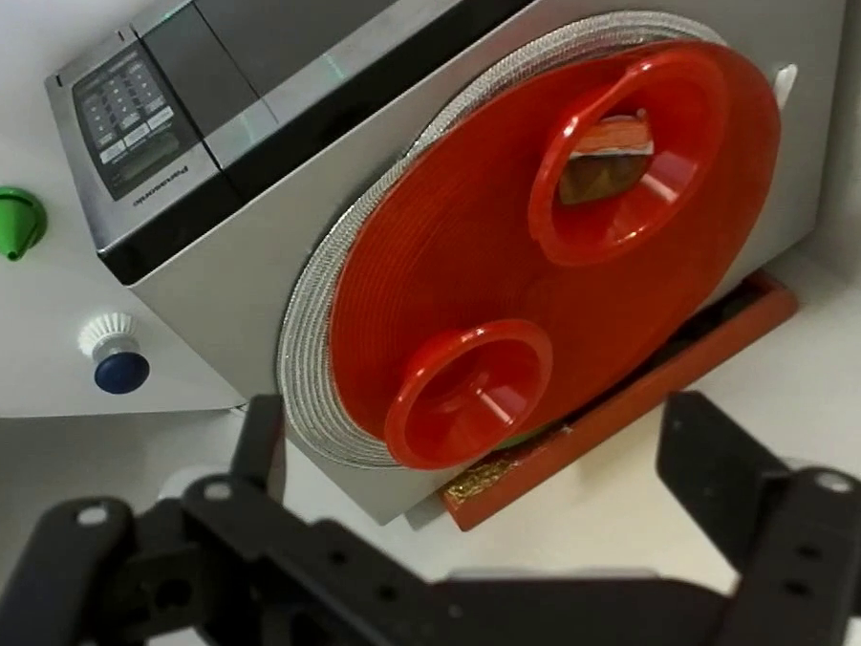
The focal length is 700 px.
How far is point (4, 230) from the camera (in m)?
0.66
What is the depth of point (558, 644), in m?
0.09
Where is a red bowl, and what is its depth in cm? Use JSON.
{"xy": [479, 371], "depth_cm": 60.4}
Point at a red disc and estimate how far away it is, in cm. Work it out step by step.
Position in the image: (411, 275)
Edges: (350, 415), (753, 66)
Size in the image = sqrt((753 - 350)^2 + (415 - 66)^2) = 533 px
Real size ≈ 39.7 cm
Distance from the camera = focal length * real size / size in the image = 700 * 39.7 / 533 = 52.1 cm
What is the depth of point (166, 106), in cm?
48.1
